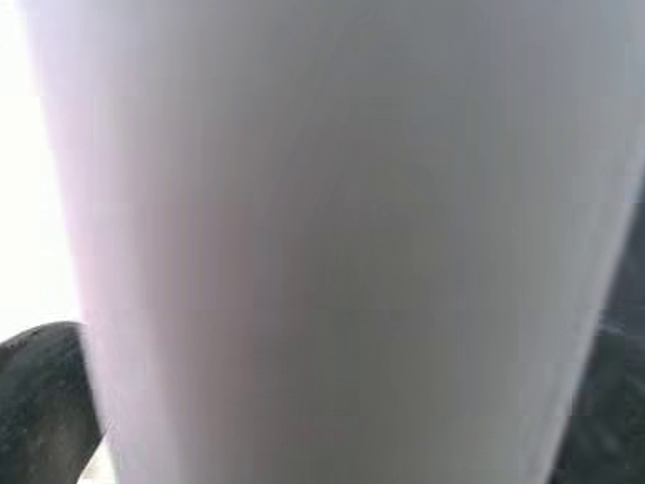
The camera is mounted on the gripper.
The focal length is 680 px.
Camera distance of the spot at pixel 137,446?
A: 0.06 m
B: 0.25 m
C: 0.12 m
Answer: A
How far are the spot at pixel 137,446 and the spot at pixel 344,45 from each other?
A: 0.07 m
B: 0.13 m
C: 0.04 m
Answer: C
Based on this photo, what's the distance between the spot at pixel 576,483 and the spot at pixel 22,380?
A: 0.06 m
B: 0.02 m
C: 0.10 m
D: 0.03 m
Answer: A
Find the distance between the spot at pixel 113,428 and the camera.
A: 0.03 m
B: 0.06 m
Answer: B
